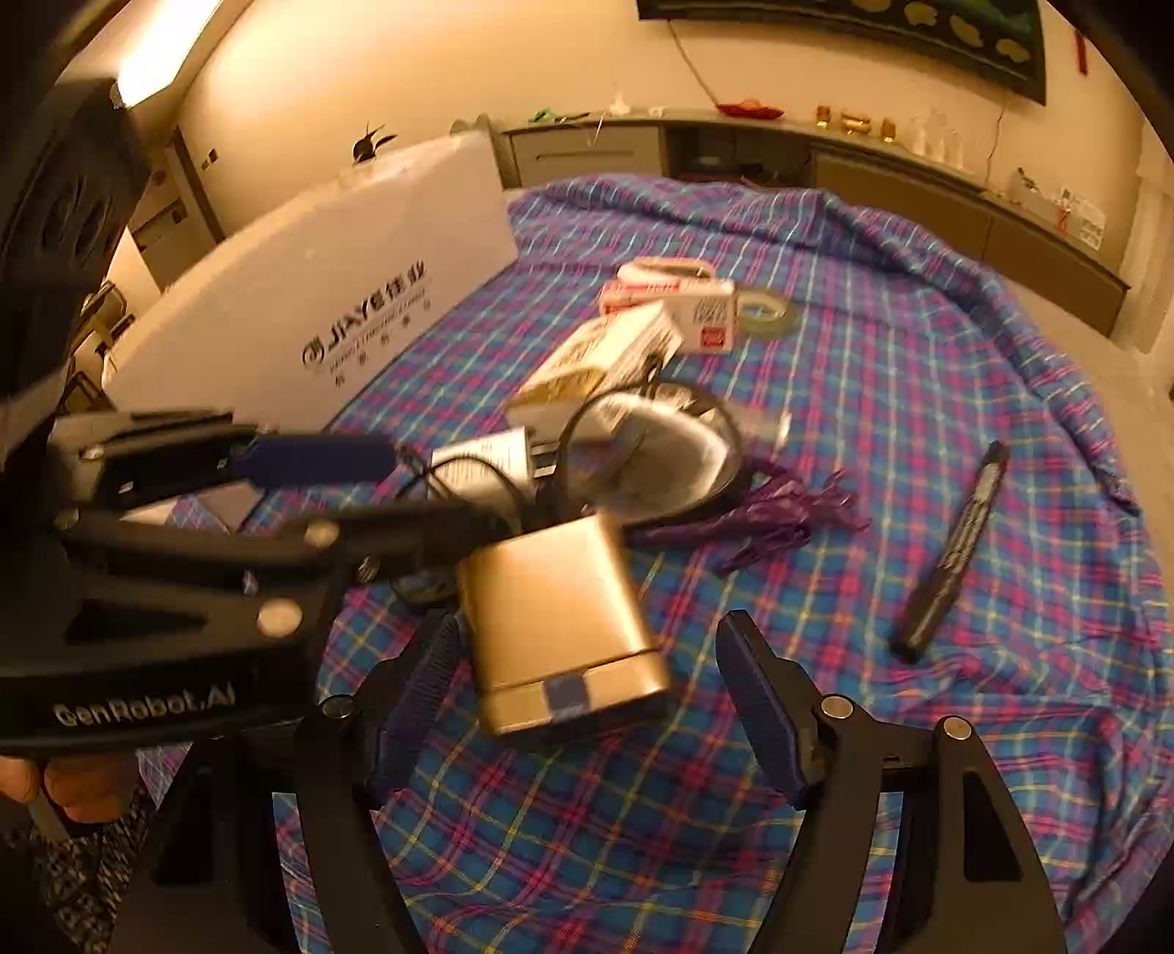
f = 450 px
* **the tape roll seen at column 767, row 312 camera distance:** 9.3 inches.
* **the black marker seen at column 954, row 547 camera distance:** 5.2 inches.
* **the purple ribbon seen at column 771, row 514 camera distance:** 6.1 inches.
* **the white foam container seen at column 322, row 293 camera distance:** 8.0 inches.
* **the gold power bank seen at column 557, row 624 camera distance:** 4.0 inches.
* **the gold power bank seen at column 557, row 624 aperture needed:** 1.6 inches.
